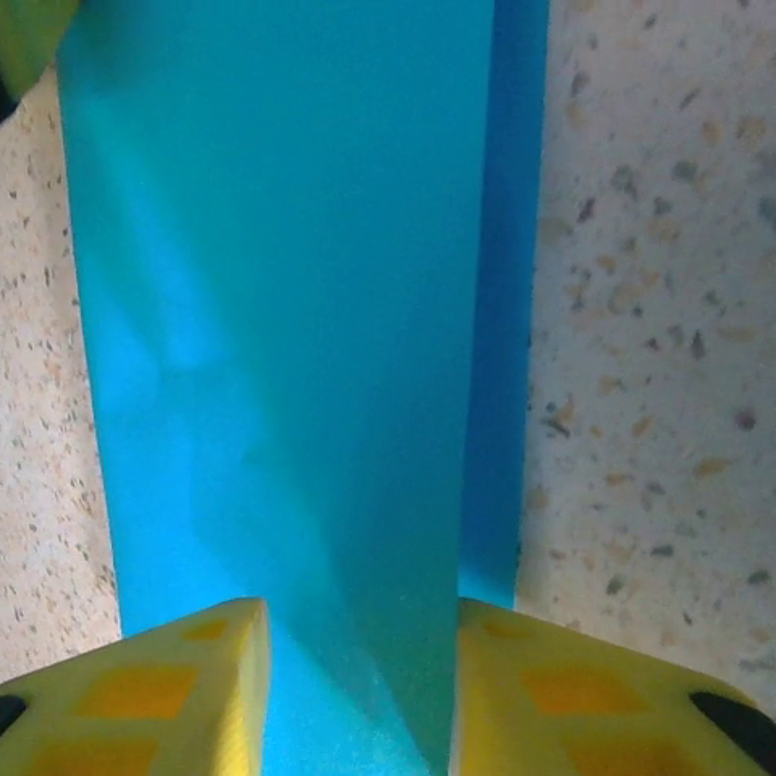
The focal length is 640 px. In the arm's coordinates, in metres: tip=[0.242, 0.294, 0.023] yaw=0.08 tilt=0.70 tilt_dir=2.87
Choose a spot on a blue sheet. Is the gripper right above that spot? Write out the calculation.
Blue sheet: pixel (280, 198)
Spot straight below the gripper: (401, 590)
Offset right in the picture ≈ -0.021 m
Offset up in the picture ≈ 0.063 m
Picture right, in the arm's axes = (cos(yaw), sin(yaw)) = (cos(0.08), sin(0.08)) = (0.997, 0.080)
Picture up, in the arm's axes = (-sin(yaw), cos(yaw)) = (-0.080, 0.997)
Move = offset right × picture right + offset up × picture up = -0.021 × (0.997, 0.080) + 0.063 × (-0.080, 0.997) = (-0.026, 0.061) m
Goal = tip + move = (0.242, 0.294) + (-0.026, 0.061) = (0.216, 0.355) m
Length of the move = √((-0.026)² + 0.061²) = 0.066 m
Lined up (within 0.02 m)? 0.066 ≥ 0.02, so no
